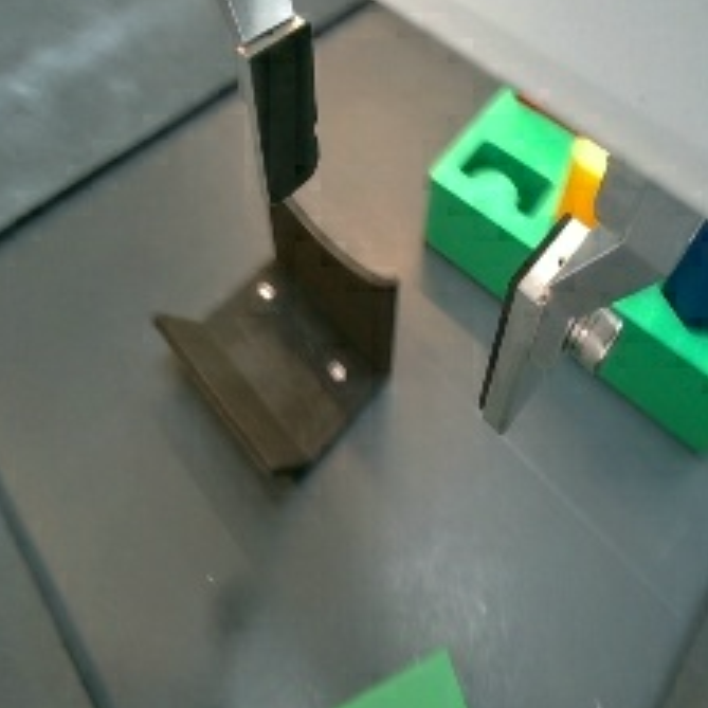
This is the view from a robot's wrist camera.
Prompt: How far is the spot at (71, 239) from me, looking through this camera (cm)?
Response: 40.7 cm.

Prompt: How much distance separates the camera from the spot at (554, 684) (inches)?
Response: 10.2 in.

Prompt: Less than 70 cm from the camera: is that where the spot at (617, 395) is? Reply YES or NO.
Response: YES.

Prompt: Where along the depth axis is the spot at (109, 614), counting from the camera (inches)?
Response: 10.9 in.

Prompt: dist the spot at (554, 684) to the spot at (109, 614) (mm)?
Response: 247 mm.

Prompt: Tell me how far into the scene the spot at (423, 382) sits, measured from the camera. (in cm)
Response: 34.5 cm.

